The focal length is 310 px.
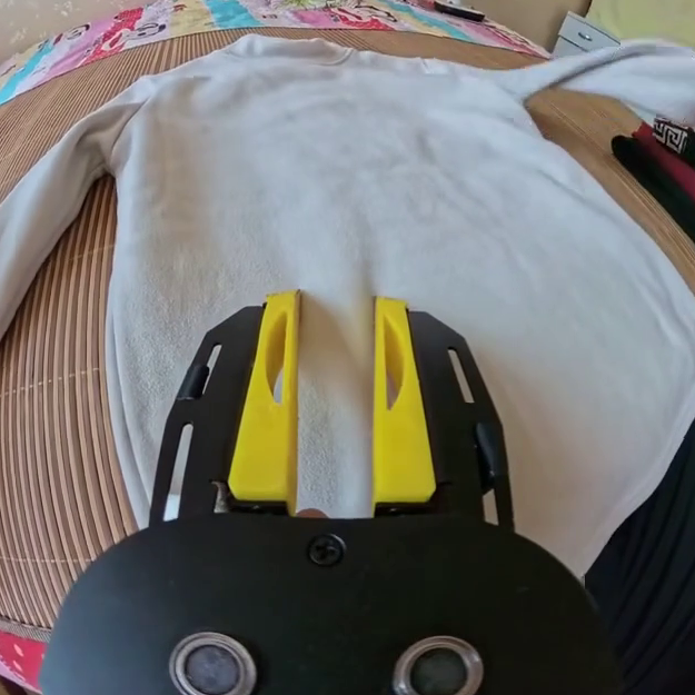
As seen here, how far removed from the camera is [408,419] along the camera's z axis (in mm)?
81

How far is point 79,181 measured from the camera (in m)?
0.174

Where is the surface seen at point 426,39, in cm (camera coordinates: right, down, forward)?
(19.7, -71.8, 49.6)

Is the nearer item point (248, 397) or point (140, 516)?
point (248, 397)

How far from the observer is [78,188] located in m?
0.175

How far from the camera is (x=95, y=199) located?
0.629 ft

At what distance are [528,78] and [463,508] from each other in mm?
466

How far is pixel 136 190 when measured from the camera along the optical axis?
0.165m

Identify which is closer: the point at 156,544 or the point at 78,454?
the point at 156,544

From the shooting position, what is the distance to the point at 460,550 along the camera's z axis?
0.050 metres

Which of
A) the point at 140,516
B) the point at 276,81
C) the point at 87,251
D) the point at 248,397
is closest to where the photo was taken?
the point at 248,397

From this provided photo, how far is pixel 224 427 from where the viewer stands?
0.252 feet

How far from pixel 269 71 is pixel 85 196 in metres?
0.231

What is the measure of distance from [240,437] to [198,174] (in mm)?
197

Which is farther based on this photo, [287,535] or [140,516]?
[140,516]

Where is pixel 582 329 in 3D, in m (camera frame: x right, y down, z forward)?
(0.163, -0.008, 0.182)

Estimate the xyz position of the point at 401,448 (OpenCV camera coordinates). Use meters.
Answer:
(0.013, 0.025, 0.075)

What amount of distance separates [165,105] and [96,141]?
0.076 metres

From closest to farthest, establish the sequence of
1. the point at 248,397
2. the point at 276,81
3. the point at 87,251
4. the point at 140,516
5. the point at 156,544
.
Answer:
the point at 156,544 < the point at 248,397 < the point at 140,516 < the point at 87,251 < the point at 276,81

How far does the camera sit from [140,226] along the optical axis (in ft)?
0.517

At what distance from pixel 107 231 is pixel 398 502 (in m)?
0.252

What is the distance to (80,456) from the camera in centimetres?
12.7

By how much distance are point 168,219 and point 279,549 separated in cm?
18.9
